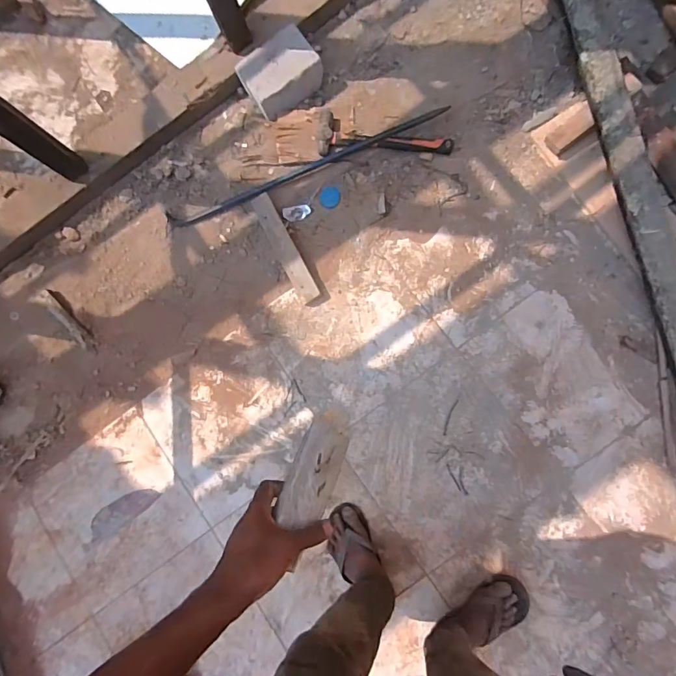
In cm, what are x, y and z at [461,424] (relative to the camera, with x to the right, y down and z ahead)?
(31.1, 21.7, 106.9)

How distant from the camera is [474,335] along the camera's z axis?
1083mm

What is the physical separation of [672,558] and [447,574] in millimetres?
514

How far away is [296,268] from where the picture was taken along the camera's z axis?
112.2 centimetres

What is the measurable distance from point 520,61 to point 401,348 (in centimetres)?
80.1

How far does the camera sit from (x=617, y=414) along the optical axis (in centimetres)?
101.8

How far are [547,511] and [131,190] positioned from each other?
1.416 metres

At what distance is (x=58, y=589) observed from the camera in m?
1.100

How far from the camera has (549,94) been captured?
1.090 meters

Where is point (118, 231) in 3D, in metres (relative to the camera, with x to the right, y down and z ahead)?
(-0.638, -0.311, 1.233)

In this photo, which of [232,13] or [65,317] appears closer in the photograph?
[232,13]

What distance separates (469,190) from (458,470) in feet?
2.367

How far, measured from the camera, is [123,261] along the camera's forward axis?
4.013 feet

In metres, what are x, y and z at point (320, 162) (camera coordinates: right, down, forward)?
(-0.048, -0.474, 1.143)

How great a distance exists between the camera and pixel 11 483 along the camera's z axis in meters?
1.162

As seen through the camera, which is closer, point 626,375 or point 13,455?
point 626,375

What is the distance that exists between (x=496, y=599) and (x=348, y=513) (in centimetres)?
37.2

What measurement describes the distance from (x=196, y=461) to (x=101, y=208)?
0.793 metres

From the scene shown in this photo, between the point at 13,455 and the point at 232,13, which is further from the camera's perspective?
the point at 13,455

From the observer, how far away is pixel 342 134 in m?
1.110

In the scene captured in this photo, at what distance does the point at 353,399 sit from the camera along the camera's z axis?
43.43 inches
